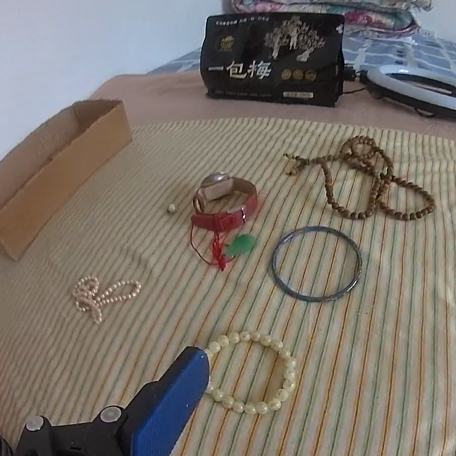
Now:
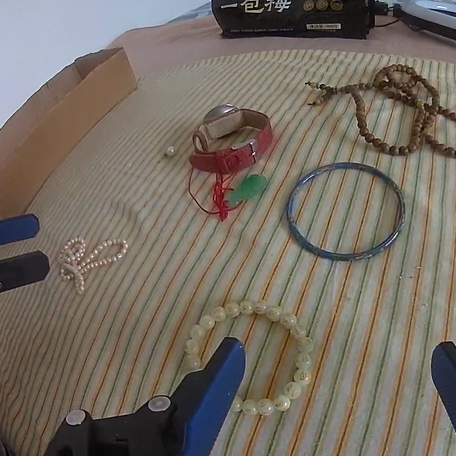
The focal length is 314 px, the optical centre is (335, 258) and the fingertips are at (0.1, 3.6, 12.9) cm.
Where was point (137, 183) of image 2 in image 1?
[144, 233]
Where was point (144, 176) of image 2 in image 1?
[149, 228]
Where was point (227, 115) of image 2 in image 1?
[220, 181]
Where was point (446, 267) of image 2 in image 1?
[393, 305]
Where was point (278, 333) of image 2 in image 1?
[269, 354]
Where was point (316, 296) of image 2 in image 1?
[296, 327]
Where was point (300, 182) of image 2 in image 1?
[281, 241]
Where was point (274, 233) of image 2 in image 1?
[262, 281]
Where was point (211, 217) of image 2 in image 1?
[211, 266]
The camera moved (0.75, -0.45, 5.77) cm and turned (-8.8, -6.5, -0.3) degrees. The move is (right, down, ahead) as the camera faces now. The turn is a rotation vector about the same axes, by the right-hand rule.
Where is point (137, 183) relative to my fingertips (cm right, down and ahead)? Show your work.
Match in image 1: (144, 233)
Lens distortion: too large to triangulate
Depth by eye ≈ 20.6 cm
Right of the camera ≈ -15.5 cm
Down from the camera ≈ -5.9 cm
From the fingertips = (right, down, depth) - fingertips = (-15.5, -5.9, 20.6) - (0.1, 3.6, 12.9) = (-15.6, -9.5, 7.7) cm
Is that point where the fingertips would close? no
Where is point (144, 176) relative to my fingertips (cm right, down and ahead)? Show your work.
Match in image 1: (149, 228)
Lens distortion: too large to triangulate
Depth by eye ≈ 20.9 cm
Right of the camera ≈ -15.1 cm
Down from the camera ≈ -6.5 cm
From the fingertips = (right, down, depth) - fingertips = (-15.1, -6.5, 20.9) - (0.1, 3.6, 12.9) = (-15.2, -10.1, 8.0) cm
Is that point where the fingertips would close? no
